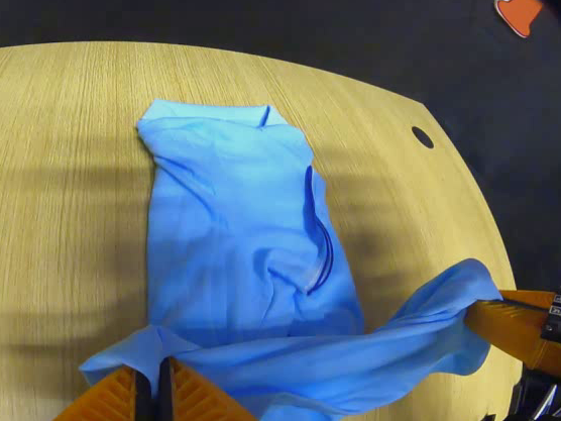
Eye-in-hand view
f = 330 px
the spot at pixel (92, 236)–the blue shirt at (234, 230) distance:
115 mm.
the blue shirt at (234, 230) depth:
262 mm.
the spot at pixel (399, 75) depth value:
551 mm.
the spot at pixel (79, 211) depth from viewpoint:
221 mm.
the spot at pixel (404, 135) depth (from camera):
532 mm.
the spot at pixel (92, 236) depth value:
215 mm.
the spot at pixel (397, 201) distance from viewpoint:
416 mm.
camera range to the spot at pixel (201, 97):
357 mm.
